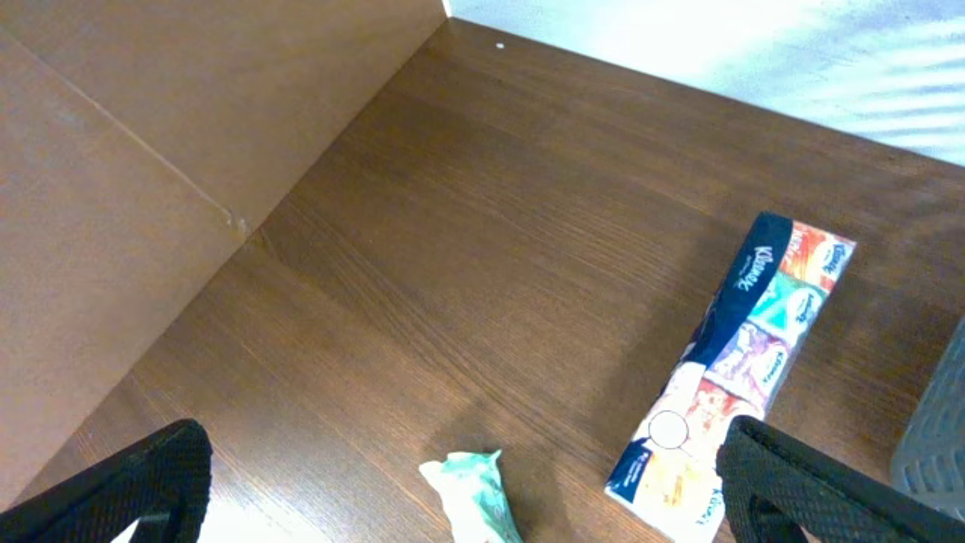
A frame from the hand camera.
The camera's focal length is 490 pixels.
Prompt: When shrinking the frame from the right edge only, which survives the crop longest, the long colourful tissue pack or the mint green packet seen at 463,477?
Response: the mint green packet

Prompt: If I'm facing the camera, should I look to my right or left of the mint green packet seen at 463,477 to find the long colourful tissue pack?
Response: left

